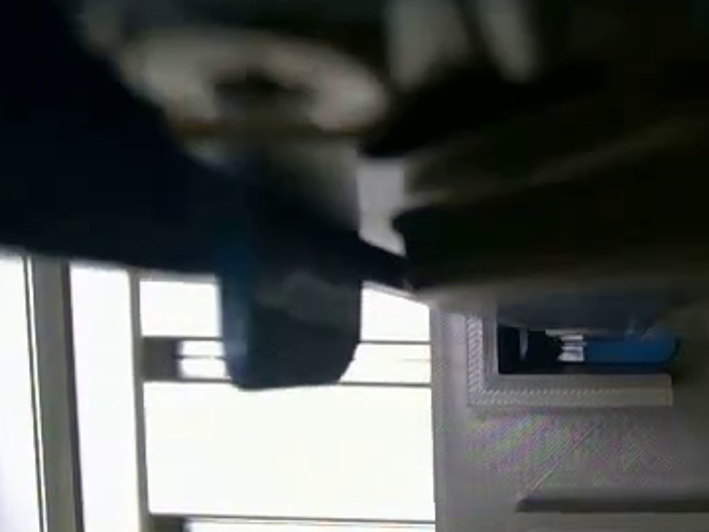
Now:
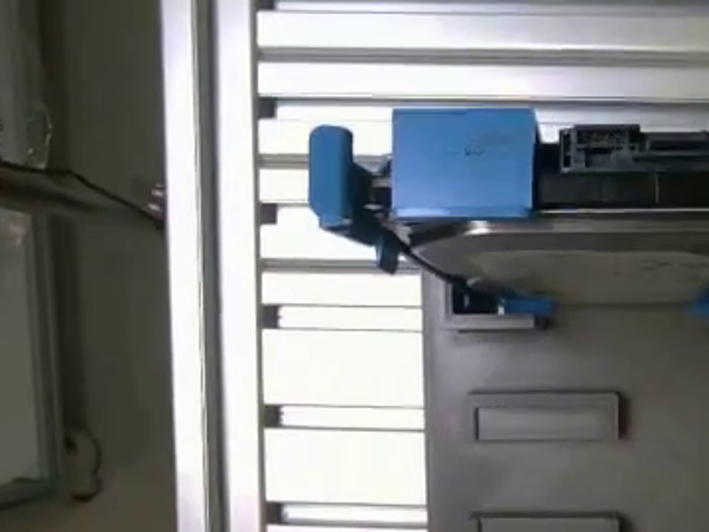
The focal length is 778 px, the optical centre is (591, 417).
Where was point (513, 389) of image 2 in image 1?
[598, 495]
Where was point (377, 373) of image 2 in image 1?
[350, 461]
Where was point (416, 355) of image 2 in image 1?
[420, 430]
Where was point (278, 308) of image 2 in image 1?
[174, 344]
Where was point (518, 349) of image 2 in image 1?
[610, 424]
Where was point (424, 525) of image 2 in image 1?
out of view
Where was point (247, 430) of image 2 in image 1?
out of view
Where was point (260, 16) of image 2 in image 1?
out of view
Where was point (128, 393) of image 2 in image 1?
hidden
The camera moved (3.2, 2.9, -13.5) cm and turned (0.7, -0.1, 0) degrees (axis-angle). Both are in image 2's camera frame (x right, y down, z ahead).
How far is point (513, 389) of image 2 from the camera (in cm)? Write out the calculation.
In image 1: (598, 495)
Lens distortion: small
With the camera's turn undone = (598, 495) rotated by (-0.7, 0.1, 0) degrees = (599, 505)
Shift in y = 505 - 389 = 116 px
Pixels from centre = 505 - 417 = 88 px
Depth = (focal length * move down - pixels from centre * move ahead) / shift = (778 * 2.9 - 88 * (-13.5)) / 116 = (2256.2 - (-1188)) / 116 = 3444.2 / 116 = 29.7 cm
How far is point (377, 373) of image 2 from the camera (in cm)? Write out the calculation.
In image 1: (350, 461)
Lens distortion: small
With the camera's turn undone = (350, 461) rotated by (-0.7, 0.1, 0) degrees = (351, 471)
Shift in y = 471 - 373 = 98 px
Pixels from centre = 471 - 417 = 54 px
Depth = (focal length * move down - pixels from centre * move ahead) / shift = (778 * 2.9 - 54 * (-13.5)) / 98 = (2256.2 - (-729)) / 98 = 2985.2 / 98 = 30.5 cm
